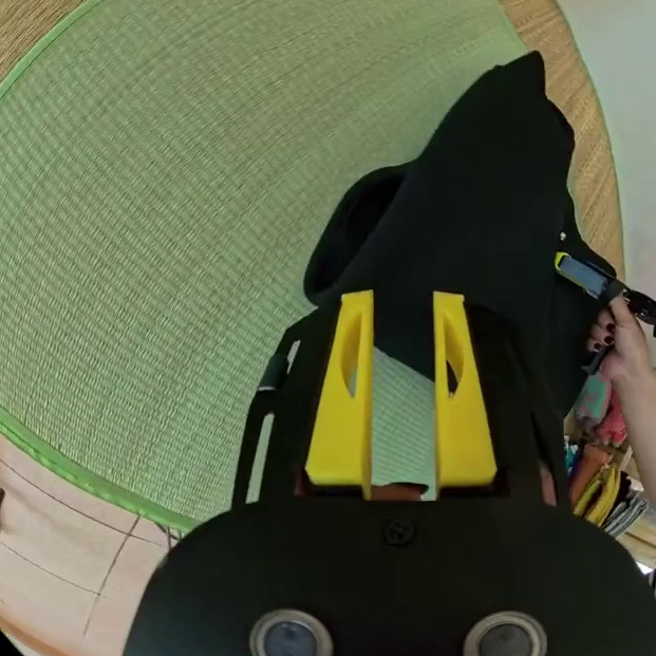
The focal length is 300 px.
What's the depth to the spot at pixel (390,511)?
The depth is 2.0 in.

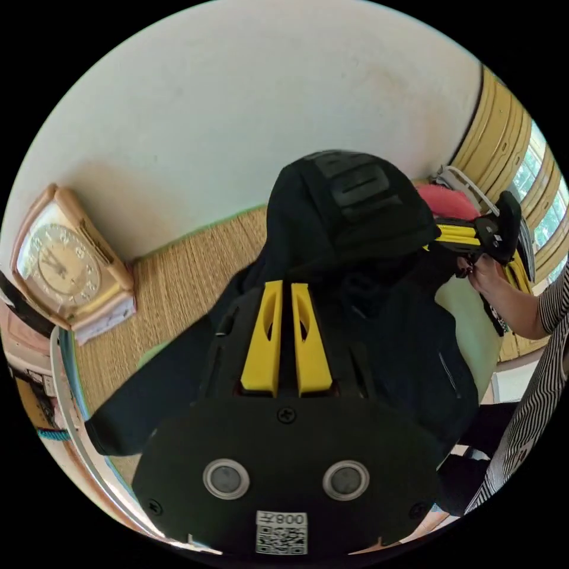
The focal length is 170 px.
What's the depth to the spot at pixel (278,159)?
The depth is 13.4 in.

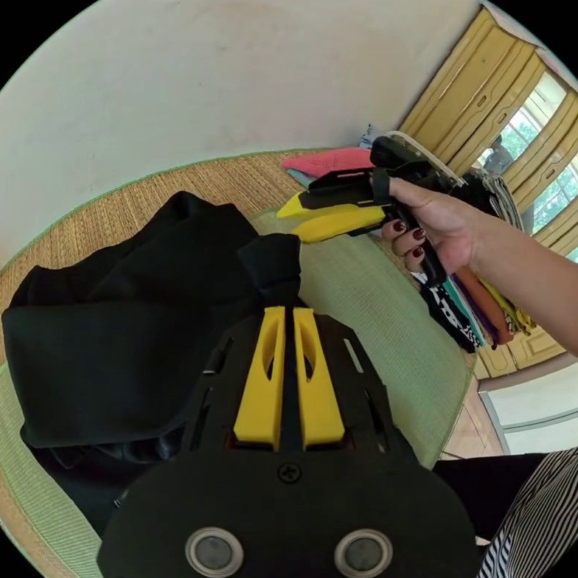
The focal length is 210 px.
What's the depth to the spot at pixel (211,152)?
The depth is 20.5 in.

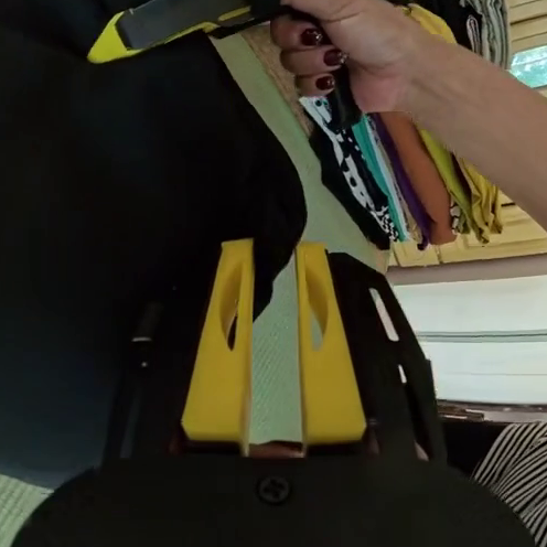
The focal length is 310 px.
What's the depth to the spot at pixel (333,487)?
The depth is 1.9 in.

